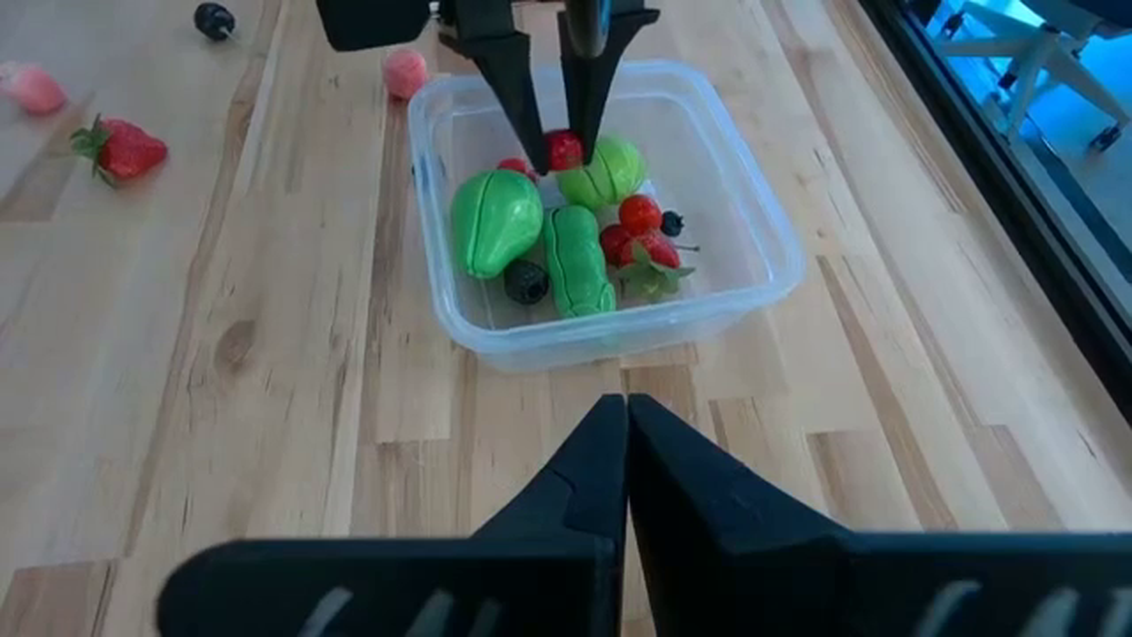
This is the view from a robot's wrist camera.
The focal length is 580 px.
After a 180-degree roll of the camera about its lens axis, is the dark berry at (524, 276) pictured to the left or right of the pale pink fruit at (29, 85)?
left
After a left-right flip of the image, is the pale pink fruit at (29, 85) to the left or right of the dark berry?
right
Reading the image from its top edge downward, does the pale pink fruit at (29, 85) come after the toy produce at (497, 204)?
no
